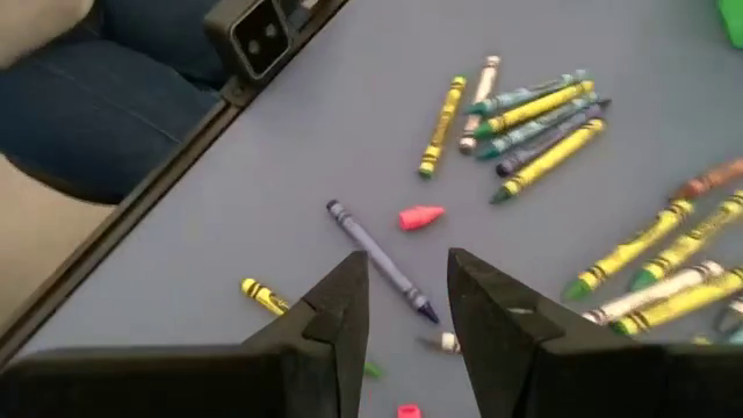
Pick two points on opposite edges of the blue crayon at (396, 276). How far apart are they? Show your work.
Real span ≈ 9.4 cm
Edge pixels: (329, 202), (438, 323)
Span in pixels = √((438 - 329)² + (323 - 202)²) = 163 px
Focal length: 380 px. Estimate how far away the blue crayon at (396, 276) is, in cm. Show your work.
Depth = focal length × real span / span in pixels = 380 × 9.4 / 163 = 21.9 cm
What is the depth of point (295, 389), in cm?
4.1
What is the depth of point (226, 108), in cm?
27.7
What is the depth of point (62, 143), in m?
0.478
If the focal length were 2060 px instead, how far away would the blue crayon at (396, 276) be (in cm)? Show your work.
Depth = focal length × real span / span in pixels = 2060 × 9.4 / 163 = 118.8 cm
